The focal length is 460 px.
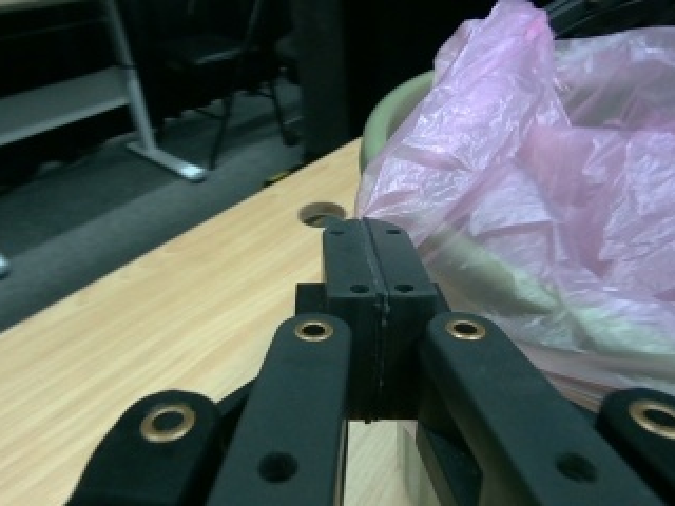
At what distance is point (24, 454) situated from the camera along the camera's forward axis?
27.2cm

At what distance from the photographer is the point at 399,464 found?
0.267 m

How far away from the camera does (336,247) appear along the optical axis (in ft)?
0.342

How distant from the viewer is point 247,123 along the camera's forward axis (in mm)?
2311

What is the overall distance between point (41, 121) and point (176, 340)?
171.3cm

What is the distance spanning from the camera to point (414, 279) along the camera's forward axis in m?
0.090

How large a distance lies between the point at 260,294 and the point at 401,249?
0.971ft

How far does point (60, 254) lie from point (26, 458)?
1.403m

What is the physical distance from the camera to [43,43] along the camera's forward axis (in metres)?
1.610

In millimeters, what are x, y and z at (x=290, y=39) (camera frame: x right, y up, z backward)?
(-189, 850, -1809)

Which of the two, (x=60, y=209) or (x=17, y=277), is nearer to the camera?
(x=17, y=277)

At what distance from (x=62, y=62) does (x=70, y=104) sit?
155 mm

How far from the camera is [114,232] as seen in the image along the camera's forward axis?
156.0 centimetres

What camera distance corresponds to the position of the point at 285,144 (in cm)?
211.3

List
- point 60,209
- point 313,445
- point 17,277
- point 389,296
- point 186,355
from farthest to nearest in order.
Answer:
point 60,209, point 17,277, point 186,355, point 389,296, point 313,445

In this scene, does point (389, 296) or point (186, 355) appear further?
point (186, 355)

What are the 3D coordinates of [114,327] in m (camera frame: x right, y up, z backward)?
(-0.175, -0.059, -0.354)
